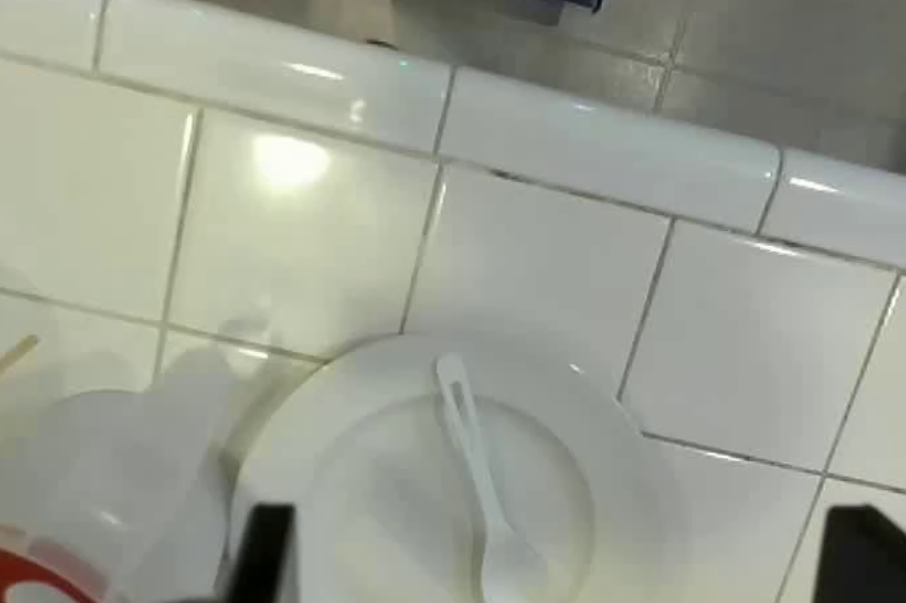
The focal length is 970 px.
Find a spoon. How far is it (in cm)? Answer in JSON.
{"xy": [516, 570], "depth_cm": 48.2}
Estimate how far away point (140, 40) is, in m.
0.431
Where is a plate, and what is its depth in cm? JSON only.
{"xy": [351, 457], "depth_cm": 47.8}
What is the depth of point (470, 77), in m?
0.436
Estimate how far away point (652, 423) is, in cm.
47.9
